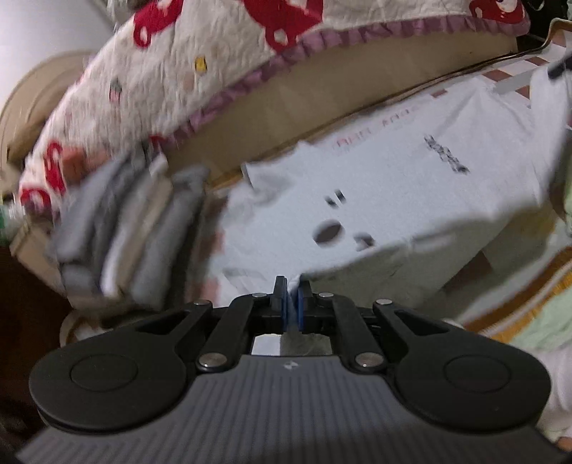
How far apart, point to point, are the spot at (x=513, y=200) and the white T-shirt at (x=375, y=193)?

approx 226 mm

Ranking the spot at (x=138, y=341) and the spot at (x=380, y=13) by distance from the camera, which comes out farther?

The spot at (x=380, y=13) lies farther out.

Need depth of the white T-shirt at (x=375, y=193) from the camera.

It's roughly 420 mm from the lens.

which one is more distant the spot at (x=354, y=347) or the spot at (x=254, y=302)

My answer is the spot at (x=254, y=302).

Quick one: depth of the spot at (x=467, y=137)?

379 mm, roughly.

Check whether the distance from the camera to the spot at (x=233, y=334) exceeds 50 mm.

Yes

what is distance of the spot at (x=513, y=200) to the camera

That's 265 mm.

